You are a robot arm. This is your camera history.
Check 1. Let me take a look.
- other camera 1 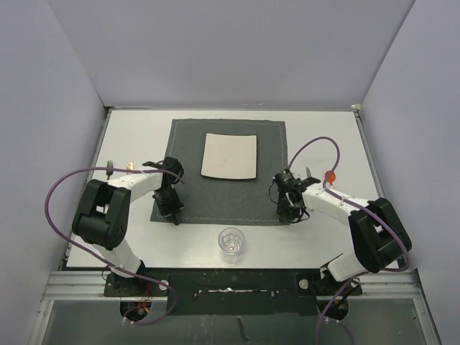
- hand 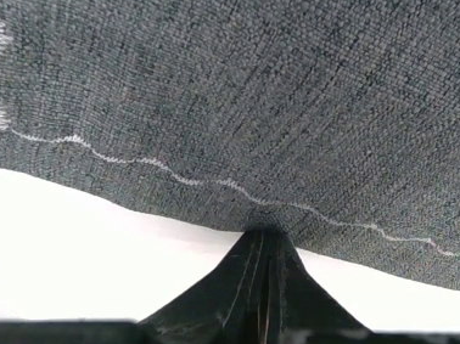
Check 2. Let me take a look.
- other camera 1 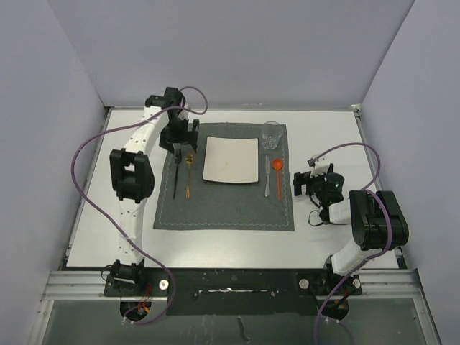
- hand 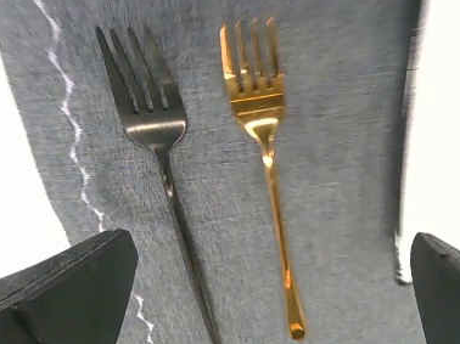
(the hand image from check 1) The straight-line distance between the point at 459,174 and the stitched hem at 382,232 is 33 mm.
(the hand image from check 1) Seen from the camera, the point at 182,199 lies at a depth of 136 mm.
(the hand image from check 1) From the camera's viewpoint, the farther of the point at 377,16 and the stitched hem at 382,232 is the stitched hem at 382,232.
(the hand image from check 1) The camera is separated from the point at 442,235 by 143 mm.
